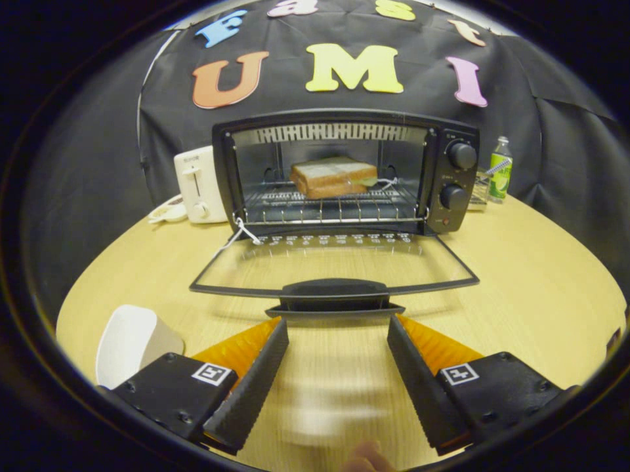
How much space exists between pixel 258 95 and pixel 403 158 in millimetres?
618

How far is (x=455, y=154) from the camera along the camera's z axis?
19.4cm

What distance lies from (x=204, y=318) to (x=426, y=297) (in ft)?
0.71

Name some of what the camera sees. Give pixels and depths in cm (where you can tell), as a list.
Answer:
- string [254,238]
- door handle [335,292]: 15.1 cm
- white toaster [198,184]: 33.1 cm
- green bottle [500,169]
- white dish [131,341]
- sandwich [333,177]

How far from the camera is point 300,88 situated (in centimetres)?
56.5

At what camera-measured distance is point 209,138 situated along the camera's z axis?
2.132 feet

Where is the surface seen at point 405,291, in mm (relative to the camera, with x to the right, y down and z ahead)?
(67, 48, 146)

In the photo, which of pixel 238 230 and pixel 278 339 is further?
pixel 238 230

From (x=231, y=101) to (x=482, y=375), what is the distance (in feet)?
2.98

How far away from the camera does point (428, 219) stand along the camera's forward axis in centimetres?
25.5

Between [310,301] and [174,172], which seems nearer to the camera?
[310,301]

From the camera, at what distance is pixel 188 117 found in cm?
60.2

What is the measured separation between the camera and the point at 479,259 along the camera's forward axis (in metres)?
0.22

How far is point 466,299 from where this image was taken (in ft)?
0.54

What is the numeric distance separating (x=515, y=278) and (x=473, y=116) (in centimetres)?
76.3

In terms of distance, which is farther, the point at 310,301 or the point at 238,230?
the point at 238,230

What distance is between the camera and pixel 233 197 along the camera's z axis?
10.19 inches

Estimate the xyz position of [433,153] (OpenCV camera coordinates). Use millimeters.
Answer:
(135, -114, 208)
